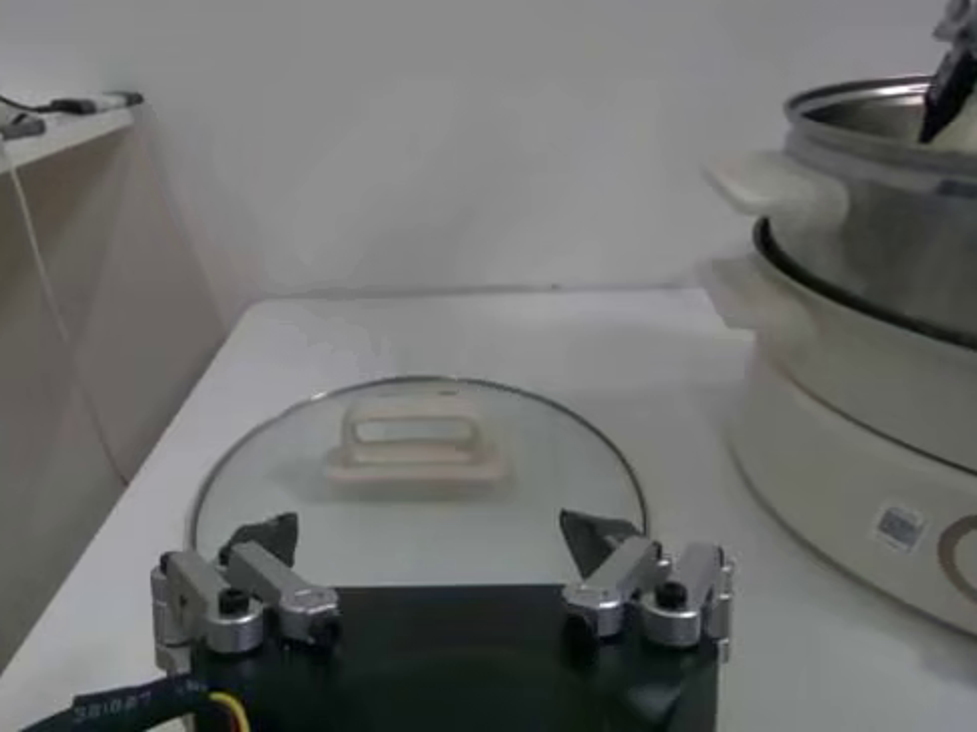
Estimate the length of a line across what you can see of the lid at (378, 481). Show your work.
Real size ≈ 28.4 cm
Opposite edges: (207, 481), (634, 481)
Size in pixels = 634 - 207 = 427 px
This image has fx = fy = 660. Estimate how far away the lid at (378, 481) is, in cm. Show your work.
Depth = focal length * real size / size in pixels = 660 * 28.4 / 427 = 43.9 cm
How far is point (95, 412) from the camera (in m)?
0.83
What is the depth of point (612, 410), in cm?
50.1
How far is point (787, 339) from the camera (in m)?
0.33
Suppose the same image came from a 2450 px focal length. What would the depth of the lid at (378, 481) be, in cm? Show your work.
Depth = focal length * real size / size in pixels = 2450 * 28.4 / 427 = 163.0 cm
